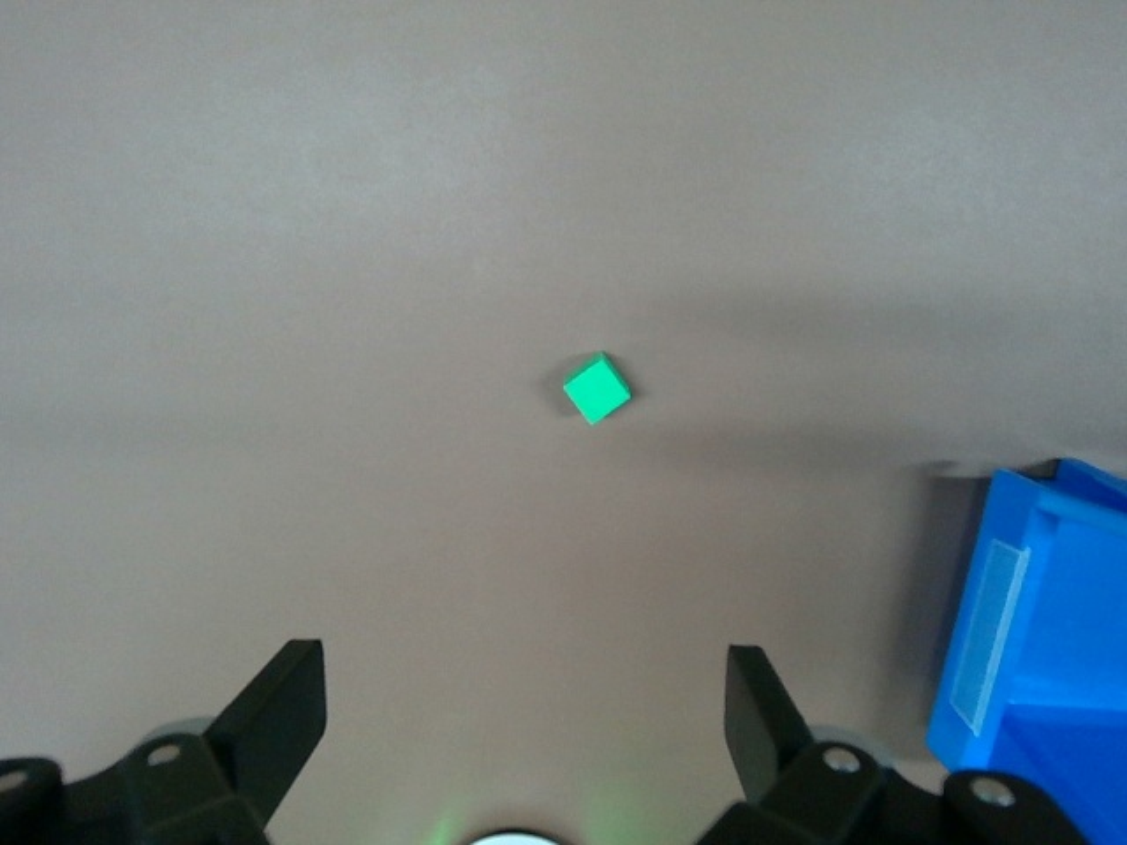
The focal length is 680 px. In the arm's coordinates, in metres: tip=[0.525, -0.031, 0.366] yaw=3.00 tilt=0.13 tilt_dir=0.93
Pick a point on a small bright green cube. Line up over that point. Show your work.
Small bright green cube: at (596, 388)
Going straight down, the gripper lands at: (584, 419)
Offset right in the picture ≈ 0.008 m
Offset up in the picture ≈ 0.023 m
Picture right, in the arm's axes = (cos(yaw), sin(yaw)) = (cos(3.00), sin(3.00)) = (-0.990, 0.141)
Picture up, in the arm's axes = (-sin(yaw), cos(yaw)) = (-0.141, -0.990)
Move = offset right * picture right + offset up * picture up = 0.008 * (-0.990, 0.141) + 0.023 * (-0.141, -0.990) = (-0.011, -0.022) m
Target = tip + move = (0.525, -0.031) + (-0.011, -0.022) = (0.514, -0.053) m
Distance to move = sqrt((-0.011)^2 + (-0.022)^2) = 0.025 m
Lined up before the move (within 0.02 m)? 0.025 >= 0.02, so no
